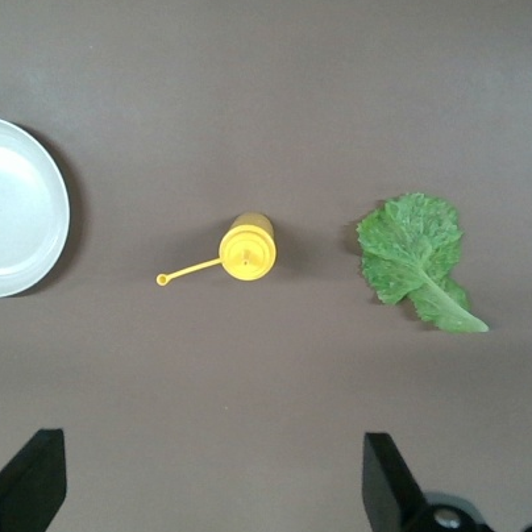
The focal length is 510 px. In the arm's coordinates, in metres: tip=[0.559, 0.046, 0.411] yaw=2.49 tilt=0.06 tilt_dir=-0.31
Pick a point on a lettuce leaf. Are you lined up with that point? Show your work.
Lettuce leaf: at (411, 236)
Going straight down, the gripper lands at: (258, 262)
Offset right in the image ≈ 0.165 m
Offset up in the image ≈ 0.031 m
Image right, in the arm's axes = (cos(yaw), sin(yaw)) = (cos(2.49), sin(2.49)) = (-0.795, 0.606)
Image up, in the arm's axes = (-sin(yaw), cos(yaw)) = (-0.606, -0.795)
Move = offset right × image right + offset up × image up = 0.165 × (-0.795, 0.606) + 0.031 × (-0.606, -0.795) = (-0.150, 0.075) m
Target = tip + move = (0.559, 0.046) + (-0.150, 0.075) = (0.409, 0.121) m
Distance to move = √((-0.150)² + 0.075²) = 0.168 m
Lined up (within 0.02 m)? 0.168 ≥ 0.02, so no
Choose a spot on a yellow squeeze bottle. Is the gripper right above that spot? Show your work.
Yellow squeeze bottle: at (246, 246)
Going straight down, the gripper lands at: (258, 262)
Offset right in the image ≈ -0.004 m
Offset up in the image ≈ 0.036 m
Image right, in the arm's axes = (cos(yaw), sin(yaw)) = (cos(2.49), sin(2.49)) = (-0.795, 0.606)
Image up, in the arm's axes = (-sin(yaw), cos(yaw)) = (-0.606, -0.795)
Move = offset right × image right + offset up × image up = -0.004 × (-0.795, 0.606) + 0.036 × (-0.606, -0.795) = (-0.019, -0.031) m
Target = tip + move = (0.559, 0.046) + (-0.019, -0.031) = (0.540, 0.015) m
Distance to move = √((-0.019)² + (-0.031)²) = 0.036 m
Lined up (within 0.02 m)? 0.036 ≥ 0.02, so no
